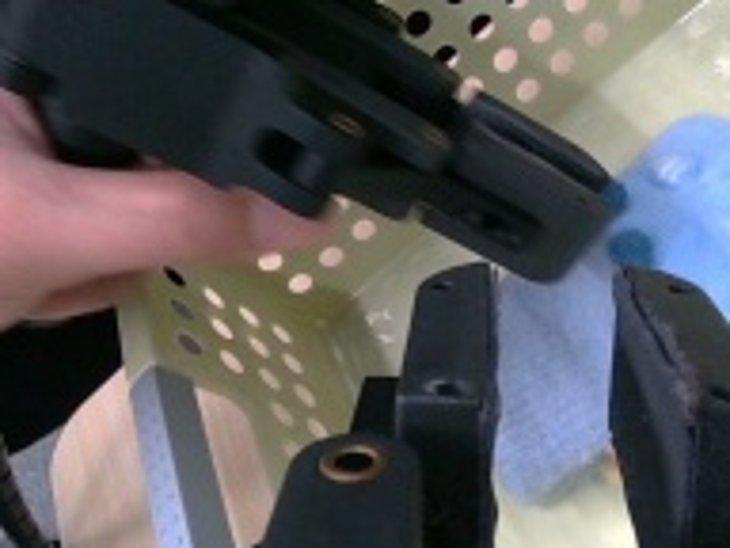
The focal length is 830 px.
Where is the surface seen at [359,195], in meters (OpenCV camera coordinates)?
(-0.001, -0.015, 0.163)

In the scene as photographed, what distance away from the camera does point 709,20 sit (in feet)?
0.90

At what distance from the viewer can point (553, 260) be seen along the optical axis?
0.18 m

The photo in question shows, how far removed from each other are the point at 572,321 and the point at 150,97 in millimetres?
123

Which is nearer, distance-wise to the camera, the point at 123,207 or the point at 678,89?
the point at 123,207

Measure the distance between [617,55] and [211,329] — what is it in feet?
0.55

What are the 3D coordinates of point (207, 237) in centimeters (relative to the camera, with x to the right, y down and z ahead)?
(-3.1, -0.7, 17.3)

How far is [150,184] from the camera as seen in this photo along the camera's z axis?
169 millimetres

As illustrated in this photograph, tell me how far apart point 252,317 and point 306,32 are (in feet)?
0.42

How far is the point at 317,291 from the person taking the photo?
303mm

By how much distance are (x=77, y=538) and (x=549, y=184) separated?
0.849 ft

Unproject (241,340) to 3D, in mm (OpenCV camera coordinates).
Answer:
(-38, 21, 267)

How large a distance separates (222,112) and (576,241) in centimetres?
8.1

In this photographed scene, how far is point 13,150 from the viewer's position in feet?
0.56

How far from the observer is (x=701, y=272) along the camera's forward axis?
0.680 ft

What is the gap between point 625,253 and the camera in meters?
0.22

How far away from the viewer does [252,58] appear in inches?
5.69

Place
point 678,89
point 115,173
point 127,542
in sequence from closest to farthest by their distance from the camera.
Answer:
point 115,173 → point 678,89 → point 127,542

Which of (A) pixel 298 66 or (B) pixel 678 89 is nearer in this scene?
(A) pixel 298 66

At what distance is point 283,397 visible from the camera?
26.2cm

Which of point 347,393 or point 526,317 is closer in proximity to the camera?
point 526,317

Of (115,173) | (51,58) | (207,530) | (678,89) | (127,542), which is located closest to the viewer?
(51,58)

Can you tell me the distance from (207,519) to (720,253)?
0.472 feet
